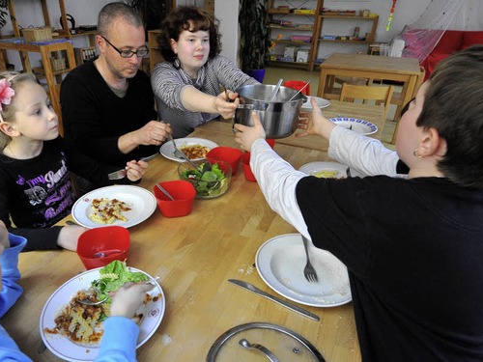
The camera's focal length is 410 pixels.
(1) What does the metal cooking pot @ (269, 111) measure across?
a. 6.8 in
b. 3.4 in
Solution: a. 6.8 in
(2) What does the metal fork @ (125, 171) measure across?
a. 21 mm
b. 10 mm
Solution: a. 21 mm
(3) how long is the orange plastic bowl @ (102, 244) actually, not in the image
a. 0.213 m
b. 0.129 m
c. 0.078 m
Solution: b. 0.129 m
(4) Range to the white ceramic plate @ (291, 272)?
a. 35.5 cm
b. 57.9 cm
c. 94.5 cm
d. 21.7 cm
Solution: c. 94.5 cm
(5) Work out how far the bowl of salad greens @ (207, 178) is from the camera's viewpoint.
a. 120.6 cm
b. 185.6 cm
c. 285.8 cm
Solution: a. 120.6 cm
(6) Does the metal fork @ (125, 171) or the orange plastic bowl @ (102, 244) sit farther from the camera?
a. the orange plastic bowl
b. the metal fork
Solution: b. the metal fork
